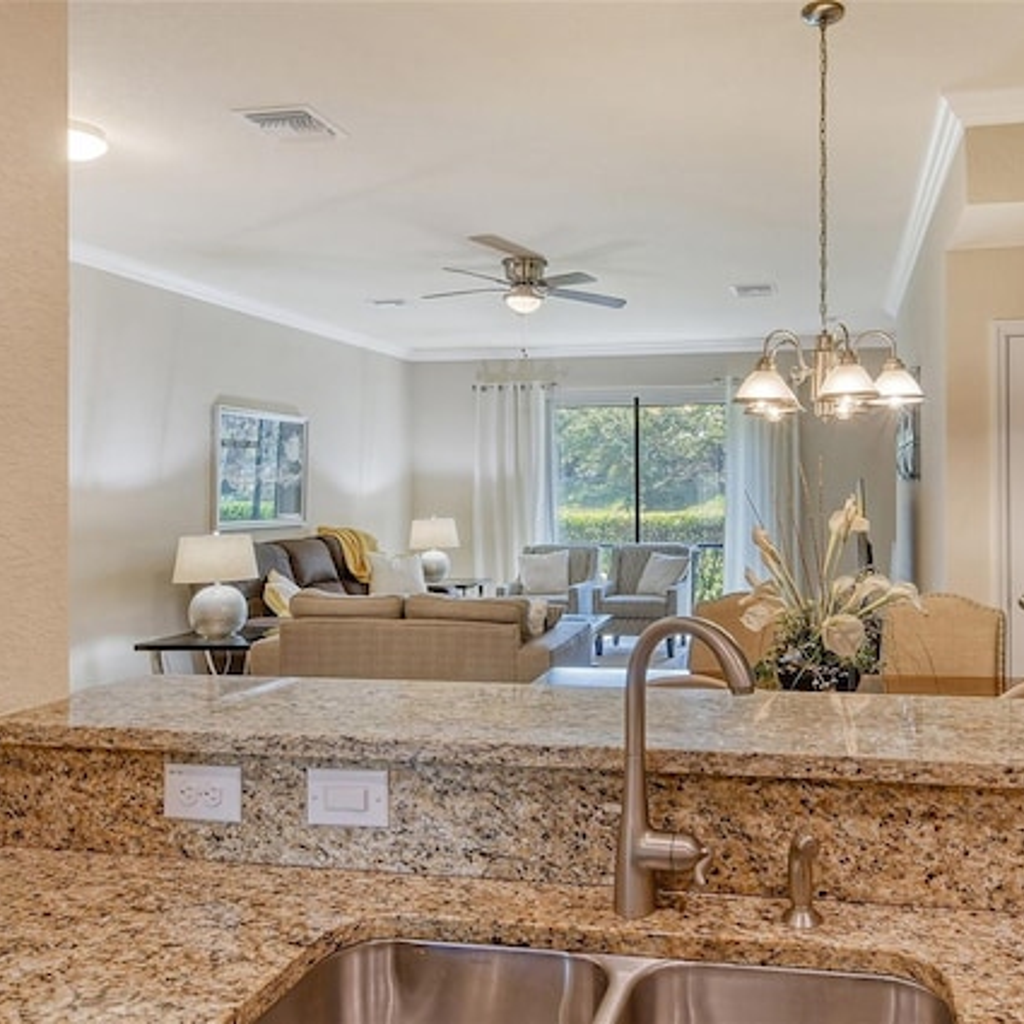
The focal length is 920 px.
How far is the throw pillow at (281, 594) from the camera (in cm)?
558.2
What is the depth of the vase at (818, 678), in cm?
242.2
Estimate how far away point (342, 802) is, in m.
1.178
